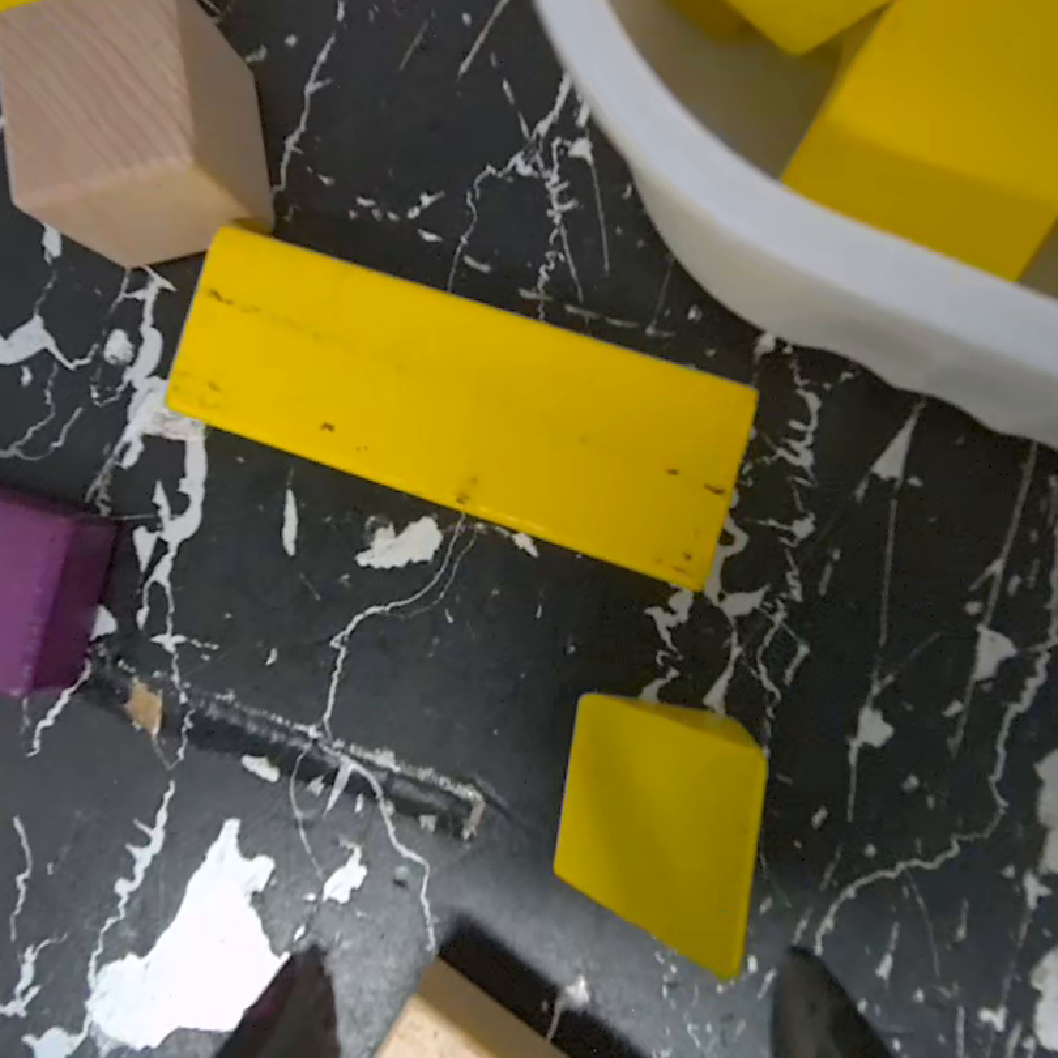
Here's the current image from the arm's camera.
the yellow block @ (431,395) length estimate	8.9 cm.
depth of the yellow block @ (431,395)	13.5 cm.
